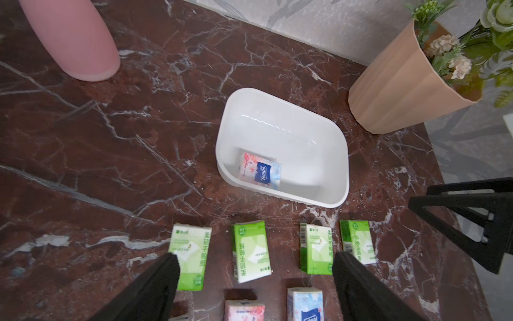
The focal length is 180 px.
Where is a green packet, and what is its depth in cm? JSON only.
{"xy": [189, 242], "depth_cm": 24.4}
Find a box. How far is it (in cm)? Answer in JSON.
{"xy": [252, 264], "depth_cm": 26.4}
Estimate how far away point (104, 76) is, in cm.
29.1
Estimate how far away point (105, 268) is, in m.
0.23
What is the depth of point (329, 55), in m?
0.54
